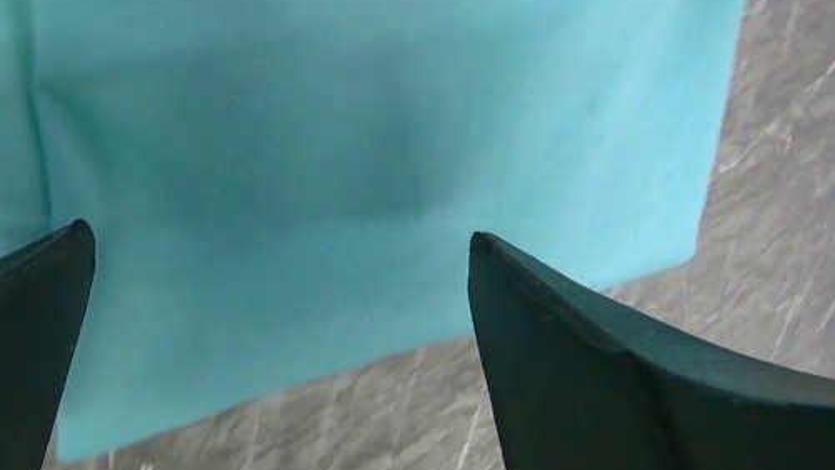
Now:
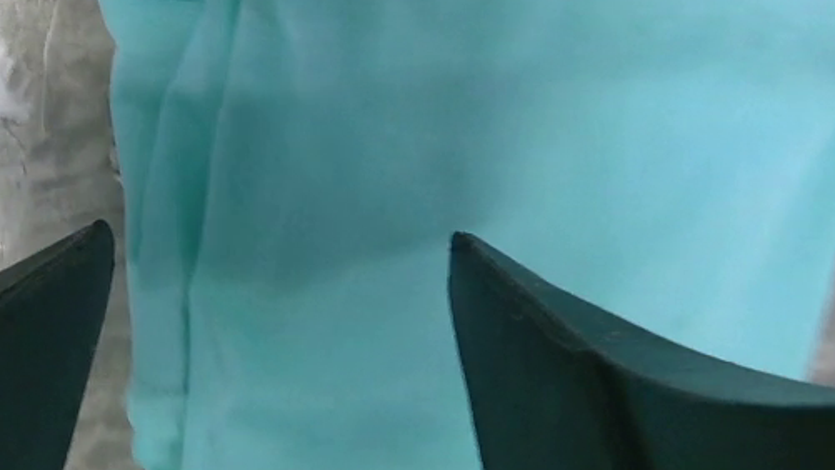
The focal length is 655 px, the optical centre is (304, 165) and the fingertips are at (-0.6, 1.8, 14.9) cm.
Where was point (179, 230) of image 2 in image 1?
[6, 18]
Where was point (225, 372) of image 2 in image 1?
[96, 193]
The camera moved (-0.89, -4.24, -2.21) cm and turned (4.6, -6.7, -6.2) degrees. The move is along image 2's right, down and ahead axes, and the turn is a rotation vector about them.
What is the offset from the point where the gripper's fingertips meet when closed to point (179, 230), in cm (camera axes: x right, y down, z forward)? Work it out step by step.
Match in image 1: (6, 18)
Lens distortion: small
Corrected for the turn = (6, 18) rotated by (-4.6, 6.7, 6.2) degrees = (111, 52)
Shift in y = 52 − 230 = -178 px
Pixels from centre = 52 − 165 = -113 px
Depth = (focal length × move down − pixels from centre × move ahead) / shift = (655 × (-4.24) − (-113) × (-2.21)) / (-178) = (-2777.2 − 249.73) / (-178) = -3026.93 / (-178) = 17.0 cm
Right of the camera = (x − centre x) × depth / focal length = (179 − 304) × 17.0 / 655 = -3.2 cm
Down from the camera = (y − centre y) × depth / focal length = (230 − 165) × 17.0 / 655 = 1.7 cm
Offset = (right, down, depth) − fingertips = (-3.2, 1.7, 17.0) − (-0.6, 1.8, 14.9) = (-2.6, -0.1, 2.1) cm
Would closing now pinch that exact spot? maybe
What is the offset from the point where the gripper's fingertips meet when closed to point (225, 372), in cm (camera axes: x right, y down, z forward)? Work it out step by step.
Match in image 1: (96, 193)
Lens distortion: small
Corrected for the turn = (96, 193) rotated by (-4.6, 6.7, 6.2) degrees = (172, 226)
Shift in y = 226 − 372 = -146 px
Pixels from centre = 226 − 165 = 61 px
Depth = (focal length × move down − pixels from centre × move ahead) / shift = (655 × (-4.24) − 61 × (-2.21)) / (-146) = (-2777.2 − (-134.81)) / (-146) = -2642.39 / (-146) = 18.1 cm
Right of the camera = (x − centre x) × depth / focal length = (225 − 304) × 18.1 / 655 = -2.2 cm
Down from the camera = (y − centre y) × depth / focal length = (372 − 165) × 18.1 / 655 = 5.7 cm
Offset = (right, down, depth) − fingertips = (-2.2, 5.7, 18.1) − (-0.6, 1.8, 14.9) = (-1.6, 3.9, 3.2) cm
Would closing now pinch that exact spot? no
